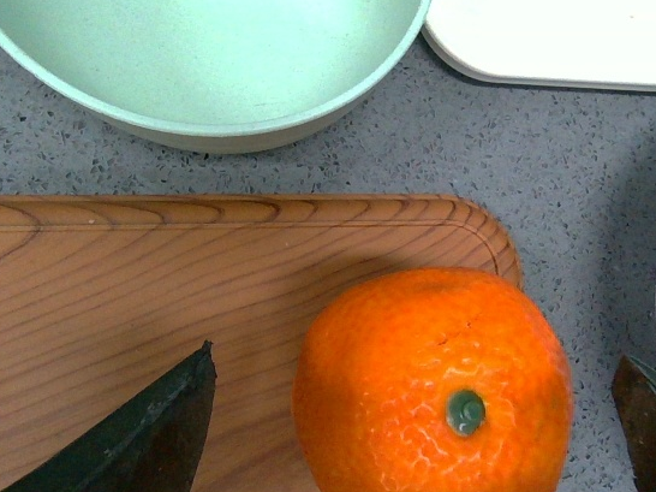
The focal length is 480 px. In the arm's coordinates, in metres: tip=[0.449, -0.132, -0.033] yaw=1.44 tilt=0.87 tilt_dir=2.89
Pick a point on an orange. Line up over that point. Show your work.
Orange: at (431, 393)
Where the gripper would land: (414, 368)
Error right in the picture ~ 0.003 m
Error up in the picture ~ -0.006 m
Picture right, in the arm's axes = (cos(yaw), sin(yaw)) = (cos(1.44), sin(1.44)) = (0.130, 0.991)
Picture up, in the arm's axes = (-sin(yaw), cos(yaw)) = (-0.991, 0.130)
Move = error right * picture right + error up * picture up = 0.003 * (0.130, 0.991) + (-0.006) * (-0.991, 0.130) = (0.006, 0.002) m
Target = tip + move = (0.449, -0.132) + (0.006, 0.002) = (0.455, -0.130) m
Distance to move = sqrt(0.006**2 + 0.002**2) = 0.006 m
Lined up before the move (within 0.02 m)? 0.006 < 0.02, so yes
